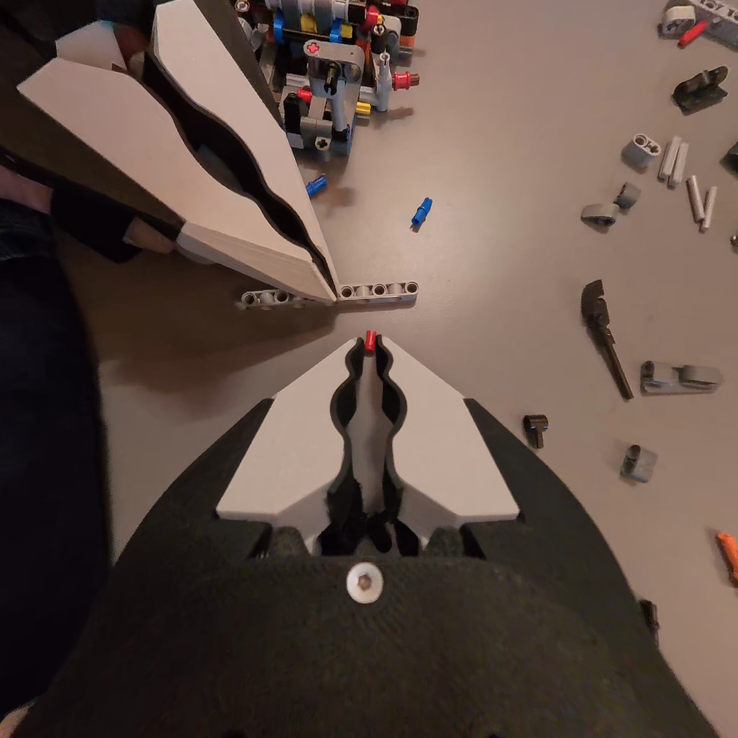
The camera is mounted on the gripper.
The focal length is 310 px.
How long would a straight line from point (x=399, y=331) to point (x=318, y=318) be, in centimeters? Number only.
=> 4.3
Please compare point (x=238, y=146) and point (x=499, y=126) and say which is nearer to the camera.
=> point (x=238, y=146)
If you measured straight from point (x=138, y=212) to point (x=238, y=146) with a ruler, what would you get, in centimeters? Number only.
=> 4.4
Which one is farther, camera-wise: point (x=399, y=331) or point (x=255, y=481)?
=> point (x=399, y=331)
